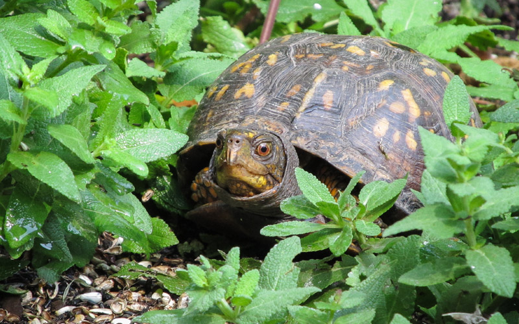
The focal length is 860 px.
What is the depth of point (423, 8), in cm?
51.7
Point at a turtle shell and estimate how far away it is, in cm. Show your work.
Position in the image: (335, 104)
Edges: (207, 91), (480, 119)
Size in the image = sqrt((480 - 207)**2 + (119 - 91)**2) = 274 px
True size ~ 12.8 cm
Depth = focal length * true size / size in the image = 860 * 12.8 / 274 = 40.2 cm
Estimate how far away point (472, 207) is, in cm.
28.5
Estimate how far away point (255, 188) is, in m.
0.369
